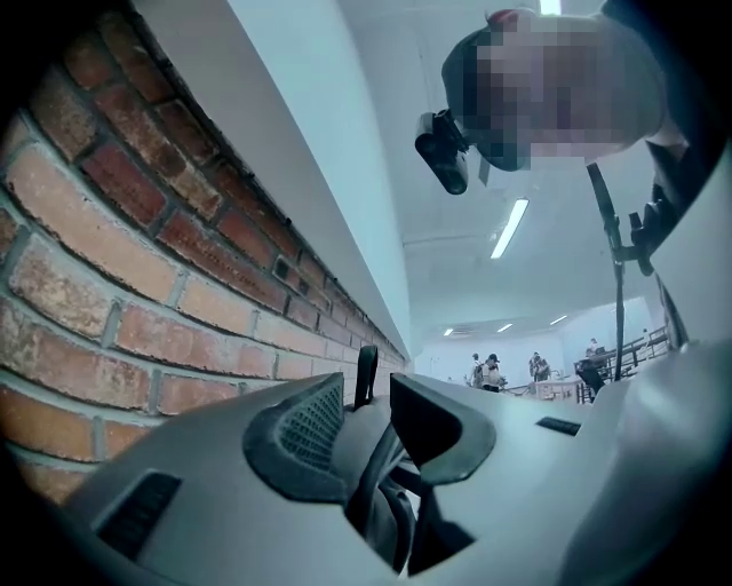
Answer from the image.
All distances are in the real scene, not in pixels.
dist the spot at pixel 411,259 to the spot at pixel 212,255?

2.97 metres

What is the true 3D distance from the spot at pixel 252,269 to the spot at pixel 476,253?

3.17 metres

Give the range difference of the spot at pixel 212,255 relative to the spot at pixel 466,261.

-2.69 metres

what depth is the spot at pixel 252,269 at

0.24 metres

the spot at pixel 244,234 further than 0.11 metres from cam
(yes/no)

yes

